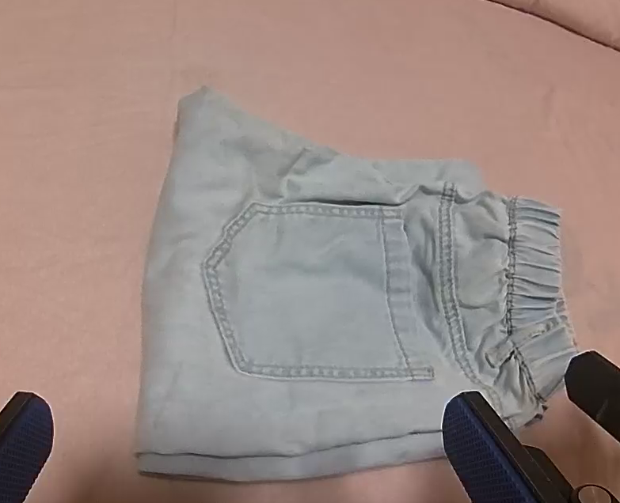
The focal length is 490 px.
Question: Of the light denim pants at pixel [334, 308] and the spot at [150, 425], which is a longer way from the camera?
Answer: light denim pants at pixel [334, 308]

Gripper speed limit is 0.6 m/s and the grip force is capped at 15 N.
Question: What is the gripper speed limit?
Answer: The gripper speed limit is 0.6 m/s.

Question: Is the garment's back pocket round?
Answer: No, the pocket has straight sides and comes to a point at one end.

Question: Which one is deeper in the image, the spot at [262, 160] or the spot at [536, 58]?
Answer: spot at [536, 58]

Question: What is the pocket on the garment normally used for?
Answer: Holding small items

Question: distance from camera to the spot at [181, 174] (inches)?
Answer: 9.3

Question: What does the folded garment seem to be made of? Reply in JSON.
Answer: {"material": "denim"}

